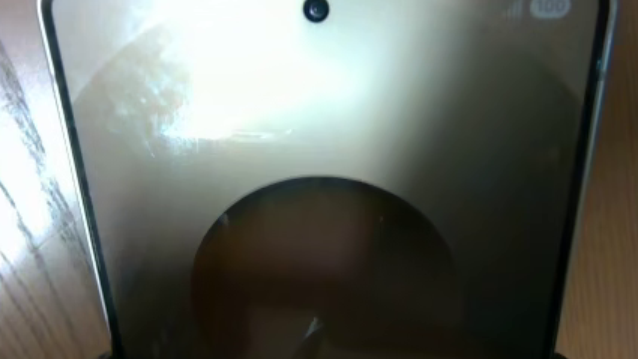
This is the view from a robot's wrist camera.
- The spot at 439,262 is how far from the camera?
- Its depth is about 0.078 metres.
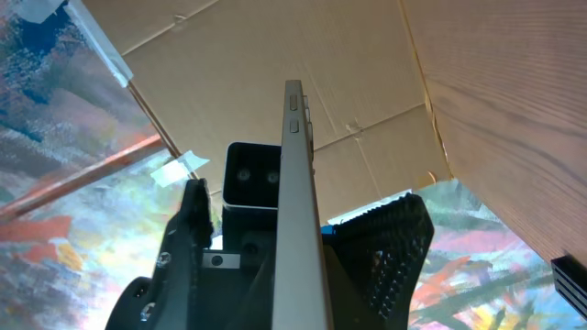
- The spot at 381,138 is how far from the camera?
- Its depth is about 0.706 metres.
